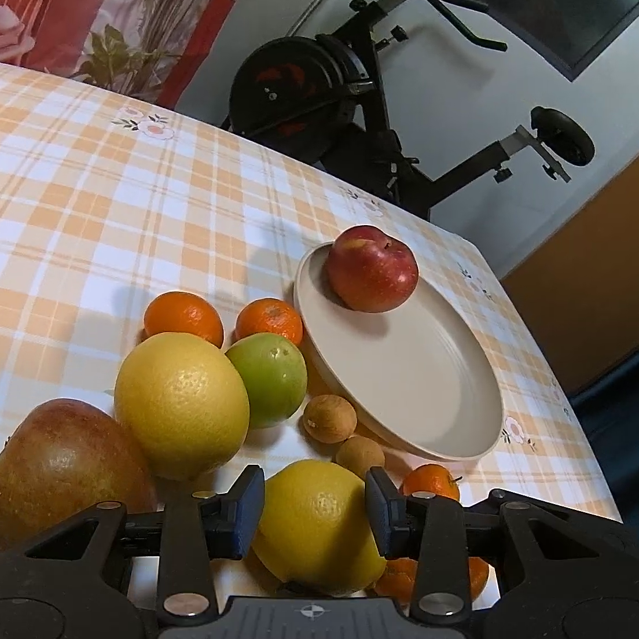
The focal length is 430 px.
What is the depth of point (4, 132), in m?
0.228
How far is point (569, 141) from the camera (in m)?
0.816
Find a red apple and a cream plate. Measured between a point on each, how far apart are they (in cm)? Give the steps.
Red apple: at (372, 271), depth ≈ 28.6 cm
Cream plate: at (414, 370), depth ≈ 32.6 cm
Difference in the image plane ≈ 7.7 cm
Depth difference = 32.6 - 28.6 = 4.0 cm
Straight-line distance = √(difference in the image plane² + depth difference²) = √(7.7² + 4.0²) = 8.7 cm
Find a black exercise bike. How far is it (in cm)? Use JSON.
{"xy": [298, 91], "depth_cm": 113.5}
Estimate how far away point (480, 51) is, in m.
1.044
